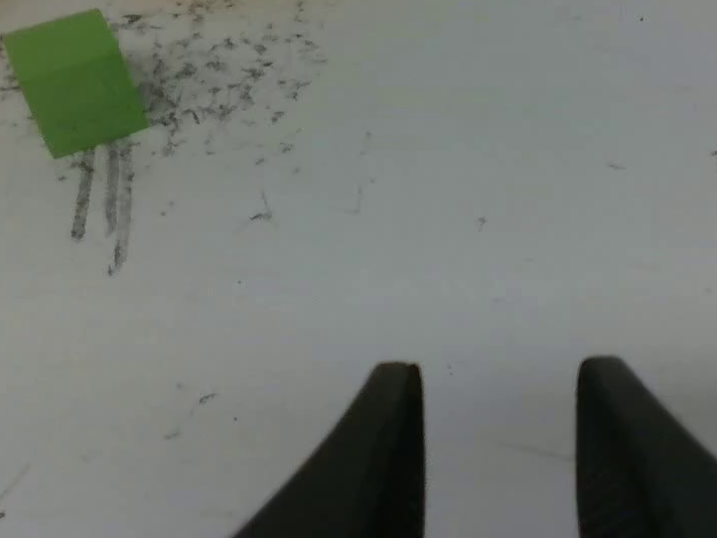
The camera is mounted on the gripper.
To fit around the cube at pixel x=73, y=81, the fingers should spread 1.2 inches.
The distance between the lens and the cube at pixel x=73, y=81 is 10.9 inches.
